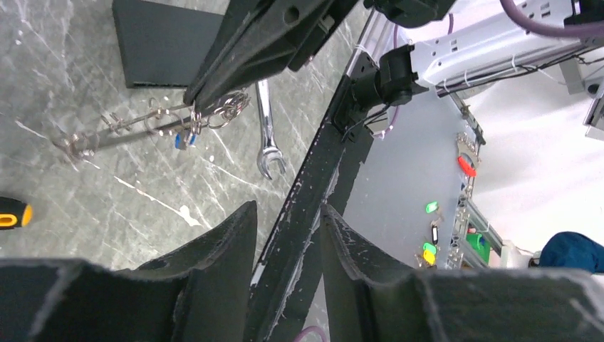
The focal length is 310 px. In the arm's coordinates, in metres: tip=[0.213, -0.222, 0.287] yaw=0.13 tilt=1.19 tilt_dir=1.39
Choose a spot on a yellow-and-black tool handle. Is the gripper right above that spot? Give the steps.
Yellow-and-black tool handle: pixel (16, 210)
Where the gripper would land: (153, 222)
Gap right in the image ≈ -0.121 m
Gap up in the image ≈ 0.005 m
Image right, in the arm's axes = (cos(yaw), sin(yaw)) = (cos(0.13), sin(0.13)) = (0.992, 0.130)
Image up, in the arm's axes = (-sin(yaw), cos(yaw)) = (-0.130, 0.992)
Move = gap right × image right + gap up × image up = -0.121 × (0.992, 0.130) + 0.005 × (-0.130, 0.992) = (-0.121, -0.011) m
Goal = tip + move = (0.213, -0.222) + (-0.121, -0.011) = (0.092, -0.233) m
Length of the move = √((-0.121)² + (-0.011)²) = 0.121 m
Lined up (within 0.02 m)? 0.121 ≥ 0.02, so no
